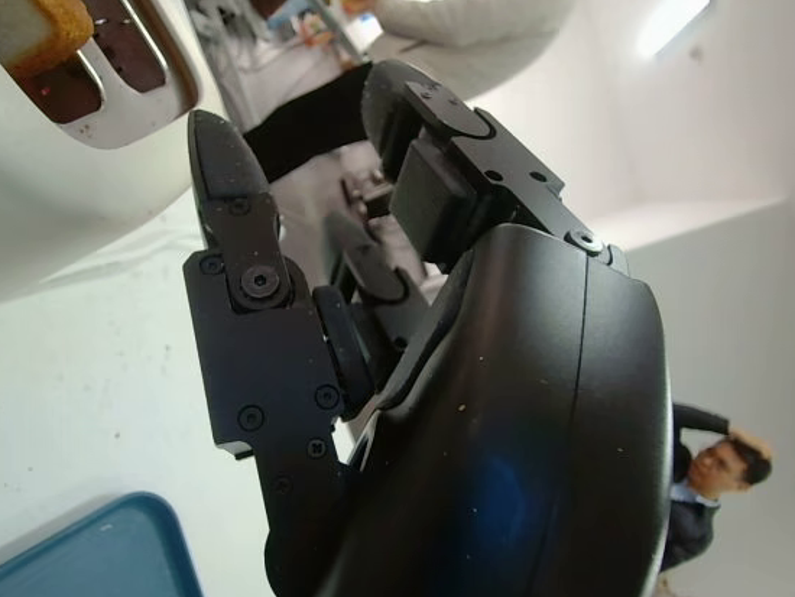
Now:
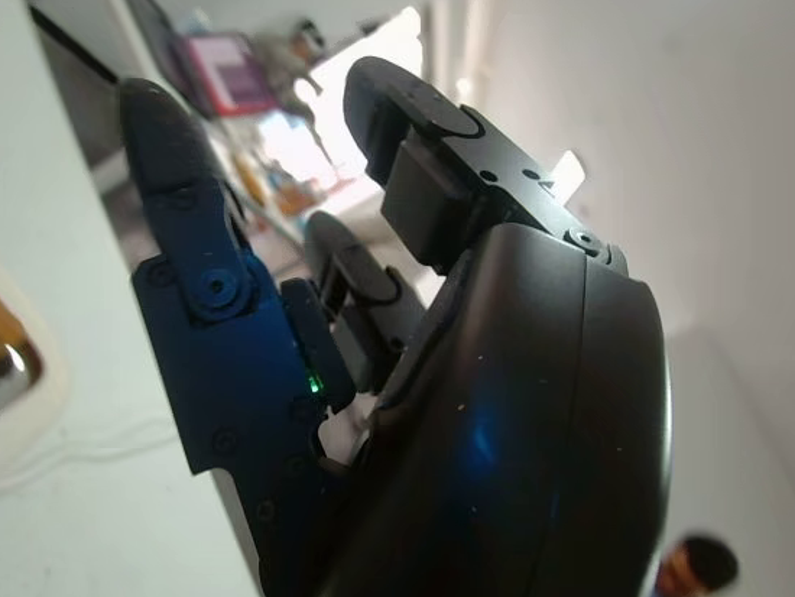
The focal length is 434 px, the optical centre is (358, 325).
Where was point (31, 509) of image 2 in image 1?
[145, 289]
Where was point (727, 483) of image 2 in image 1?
[759, 369]
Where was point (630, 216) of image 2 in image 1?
[753, 62]
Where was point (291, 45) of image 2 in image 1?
out of view
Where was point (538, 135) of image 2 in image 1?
out of view
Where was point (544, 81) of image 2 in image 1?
out of view
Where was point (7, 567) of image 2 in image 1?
[132, 340]
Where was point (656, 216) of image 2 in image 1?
[784, 66]
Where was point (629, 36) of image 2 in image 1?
out of view
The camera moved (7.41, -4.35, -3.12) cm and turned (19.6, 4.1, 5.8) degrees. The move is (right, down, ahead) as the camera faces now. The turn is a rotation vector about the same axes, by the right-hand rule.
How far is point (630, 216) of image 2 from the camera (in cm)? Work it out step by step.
In image 1: (753, 62)
Lens distortion: too large to triangulate
Depth by eye ~ 296.5 cm
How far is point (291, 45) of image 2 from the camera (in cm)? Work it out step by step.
In image 1: out of view, so can't triangulate
Depth by eye ~ 272.9 cm
